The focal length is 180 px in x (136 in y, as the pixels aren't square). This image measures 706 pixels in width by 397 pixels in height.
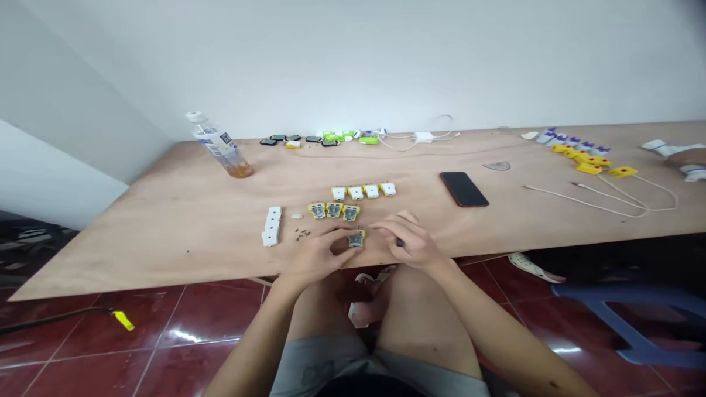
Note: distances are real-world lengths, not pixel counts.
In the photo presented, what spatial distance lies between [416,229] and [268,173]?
438mm

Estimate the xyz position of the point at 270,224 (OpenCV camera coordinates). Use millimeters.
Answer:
(-175, 72, 392)

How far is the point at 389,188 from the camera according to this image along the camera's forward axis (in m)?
0.466

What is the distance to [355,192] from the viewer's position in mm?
453

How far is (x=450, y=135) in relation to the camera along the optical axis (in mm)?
683

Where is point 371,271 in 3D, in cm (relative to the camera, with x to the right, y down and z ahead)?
(10.3, 53.4, 103.2)

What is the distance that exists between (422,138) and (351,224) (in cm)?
51.1

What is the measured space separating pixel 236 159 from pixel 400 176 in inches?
16.80

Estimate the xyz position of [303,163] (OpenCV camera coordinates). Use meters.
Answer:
(-0.150, -0.142, 0.556)

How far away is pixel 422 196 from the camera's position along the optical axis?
1.521ft

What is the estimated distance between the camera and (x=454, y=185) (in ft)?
1.617

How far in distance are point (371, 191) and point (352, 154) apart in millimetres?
215

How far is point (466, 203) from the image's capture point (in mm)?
452

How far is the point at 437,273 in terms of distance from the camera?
29.7 cm

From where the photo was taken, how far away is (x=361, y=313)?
0.849m

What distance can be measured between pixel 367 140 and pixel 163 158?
64.3 cm

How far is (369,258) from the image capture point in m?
0.359

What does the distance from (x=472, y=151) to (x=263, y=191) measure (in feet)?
2.230
